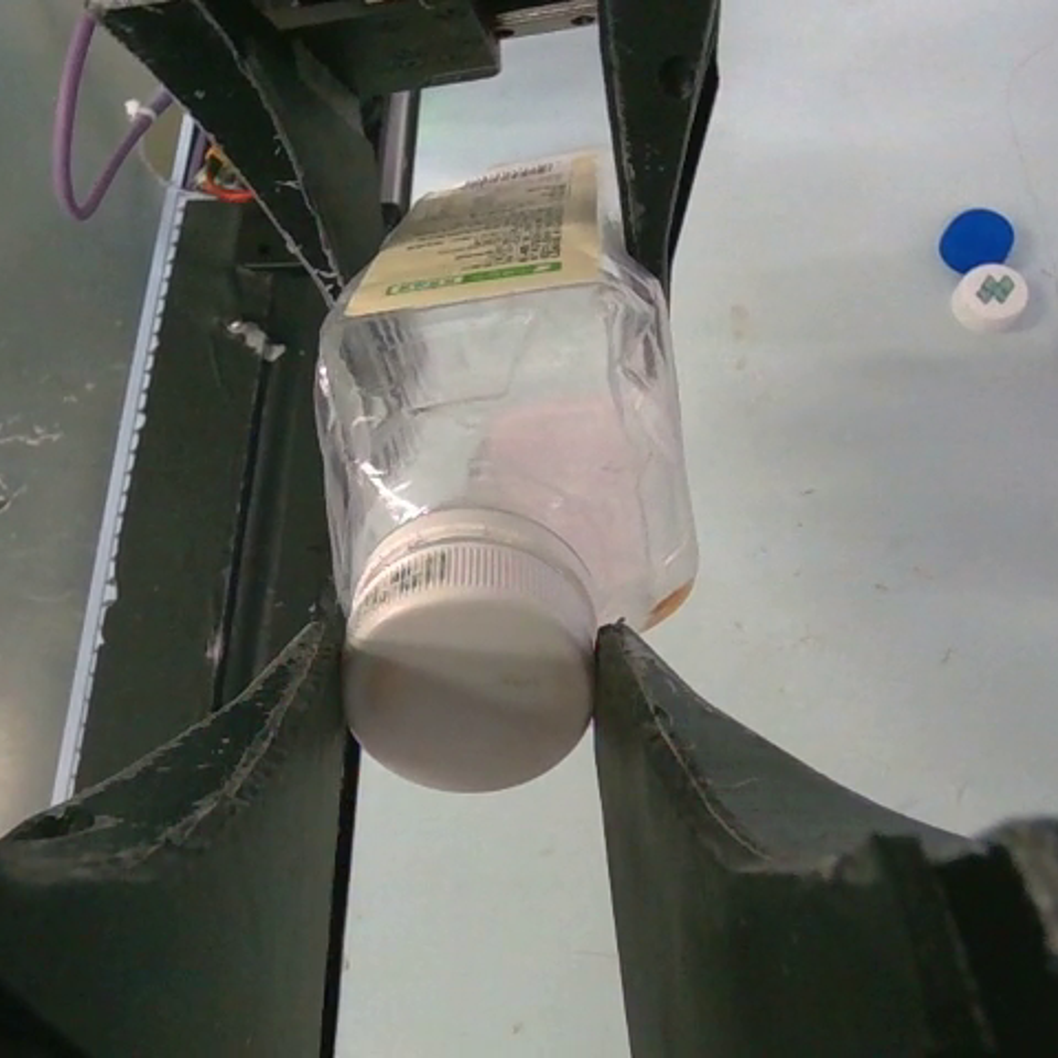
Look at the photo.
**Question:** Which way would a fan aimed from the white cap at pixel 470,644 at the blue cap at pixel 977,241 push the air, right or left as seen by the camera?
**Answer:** Right

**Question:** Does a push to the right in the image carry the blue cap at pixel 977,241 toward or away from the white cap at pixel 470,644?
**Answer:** Away from

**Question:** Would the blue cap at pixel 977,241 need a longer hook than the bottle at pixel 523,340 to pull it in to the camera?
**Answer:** Yes

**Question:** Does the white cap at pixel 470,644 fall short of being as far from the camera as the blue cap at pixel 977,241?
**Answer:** Yes

